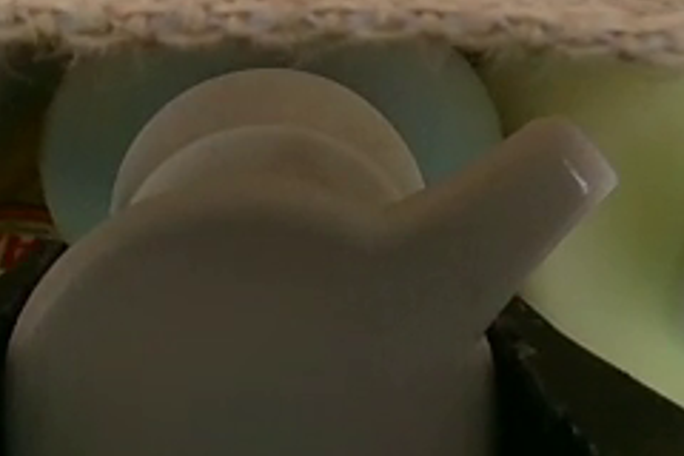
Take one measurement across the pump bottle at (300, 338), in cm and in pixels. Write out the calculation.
Actual size ≈ 4.3 cm
Edges: (68, 243), (490, 416)
Size in the image = √((490 - 68)² + (416 - 243)²) = 456 px
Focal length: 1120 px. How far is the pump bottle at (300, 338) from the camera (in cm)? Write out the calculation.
Distance from the camera = focal length · actual size / size in the image = 1120 · 4.3 / 456 = 10.6 cm
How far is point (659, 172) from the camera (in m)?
0.190
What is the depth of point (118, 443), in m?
0.104
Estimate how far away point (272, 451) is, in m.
0.104
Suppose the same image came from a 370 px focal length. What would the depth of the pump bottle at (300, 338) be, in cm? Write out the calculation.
Distance from the camera = focal length · actual size / size in the image = 370 · 4.3 / 456 = 3.5 cm
